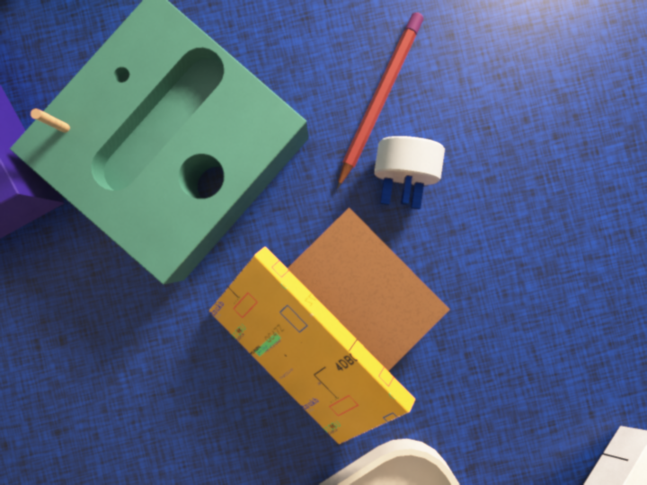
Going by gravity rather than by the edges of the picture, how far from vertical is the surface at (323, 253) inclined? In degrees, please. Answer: around 90°
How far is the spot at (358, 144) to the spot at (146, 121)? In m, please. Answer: around 0.147 meters
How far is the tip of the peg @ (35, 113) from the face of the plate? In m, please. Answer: around 0.030 meters
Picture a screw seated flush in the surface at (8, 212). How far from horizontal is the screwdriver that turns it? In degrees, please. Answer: around 0°
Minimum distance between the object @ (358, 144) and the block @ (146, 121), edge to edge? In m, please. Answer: around 0.030 meters
